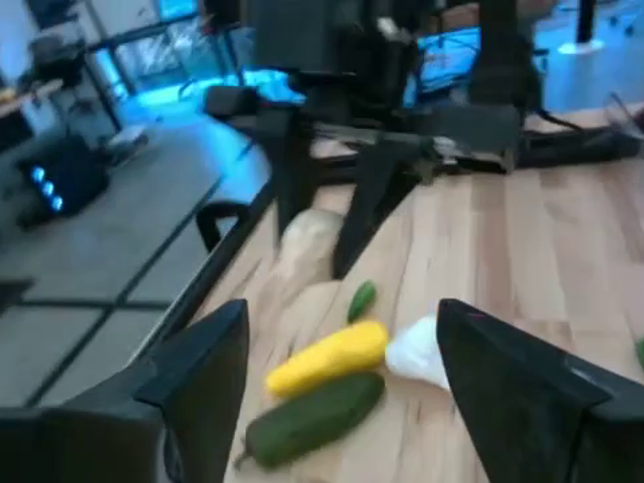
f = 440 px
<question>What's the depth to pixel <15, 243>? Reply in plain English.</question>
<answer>Pixel <15, 243> has a depth from the camera of 307.0 cm.</answer>
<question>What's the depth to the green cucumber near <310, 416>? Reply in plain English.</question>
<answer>The green cucumber near <310, 416> has a depth from the camera of 34.4 cm.</answer>
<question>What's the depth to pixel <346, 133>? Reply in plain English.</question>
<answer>Pixel <346, 133> has a depth from the camera of 24.6 cm.</answer>
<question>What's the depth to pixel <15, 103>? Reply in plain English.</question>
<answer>Pixel <15, 103> has a depth from the camera of 304.6 cm.</answer>
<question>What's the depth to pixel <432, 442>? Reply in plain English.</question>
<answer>Pixel <432, 442> has a depth from the camera of 33.4 cm.</answer>
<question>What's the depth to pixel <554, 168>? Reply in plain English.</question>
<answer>Pixel <554, 168> has a depth from the camera of 61.6 cm.</answer>
